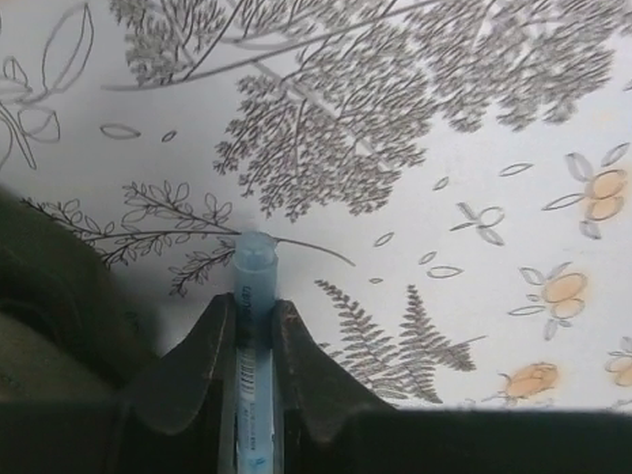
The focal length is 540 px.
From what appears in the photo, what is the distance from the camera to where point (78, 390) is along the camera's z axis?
0.124 metres

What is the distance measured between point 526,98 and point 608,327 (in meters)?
0.096

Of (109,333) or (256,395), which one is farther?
(256,395)

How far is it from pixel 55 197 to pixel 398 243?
0.303 feet

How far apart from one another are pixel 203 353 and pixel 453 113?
0.082 m

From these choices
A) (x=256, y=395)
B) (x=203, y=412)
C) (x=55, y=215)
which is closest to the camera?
(x=203, y=412)

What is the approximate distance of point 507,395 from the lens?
0.203 meters

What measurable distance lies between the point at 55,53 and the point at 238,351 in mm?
90

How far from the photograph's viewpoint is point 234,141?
12.7 centimetres

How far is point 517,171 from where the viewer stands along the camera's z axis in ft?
0.476

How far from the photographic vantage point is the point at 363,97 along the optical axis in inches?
4.95

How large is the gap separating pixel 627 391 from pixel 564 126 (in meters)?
0.125

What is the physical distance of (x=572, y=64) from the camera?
130 mm

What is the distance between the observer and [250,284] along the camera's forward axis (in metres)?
0.143

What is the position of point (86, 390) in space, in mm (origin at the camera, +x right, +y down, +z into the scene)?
(-56, 38, 125)

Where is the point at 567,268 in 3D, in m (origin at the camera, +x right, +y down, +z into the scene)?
(0.075, 0.009, 0.168)

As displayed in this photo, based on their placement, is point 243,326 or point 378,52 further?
point 243,326

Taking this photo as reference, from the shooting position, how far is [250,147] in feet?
0.421

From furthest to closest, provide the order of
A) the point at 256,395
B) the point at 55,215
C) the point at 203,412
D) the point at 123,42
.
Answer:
the point at 256,395, the point at 55,215, the point at 123,42, the point at 203,412

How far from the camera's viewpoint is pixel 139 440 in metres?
0.040

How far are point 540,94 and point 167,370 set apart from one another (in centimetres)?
10.6

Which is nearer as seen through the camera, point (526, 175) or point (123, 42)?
point (123, 42)

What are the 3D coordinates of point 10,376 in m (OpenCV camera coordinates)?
(-0.071, 0.033, 0.116)
